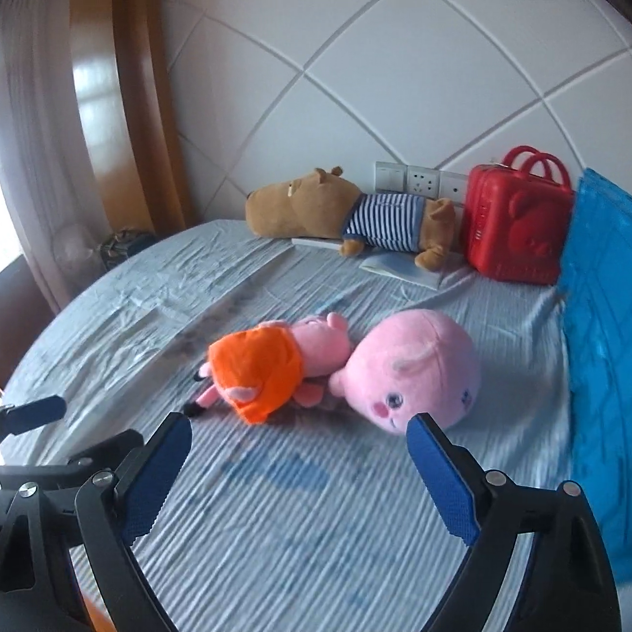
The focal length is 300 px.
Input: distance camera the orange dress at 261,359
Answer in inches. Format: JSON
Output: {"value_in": 13.2}
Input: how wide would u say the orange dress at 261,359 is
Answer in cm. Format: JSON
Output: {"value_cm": 9.5}
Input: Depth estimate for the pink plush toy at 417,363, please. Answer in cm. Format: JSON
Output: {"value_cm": 27.3}
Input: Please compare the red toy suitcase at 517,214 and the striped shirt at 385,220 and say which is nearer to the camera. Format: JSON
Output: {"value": "red toy suitcase"}
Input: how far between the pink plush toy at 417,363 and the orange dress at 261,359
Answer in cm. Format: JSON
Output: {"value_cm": 16.9}
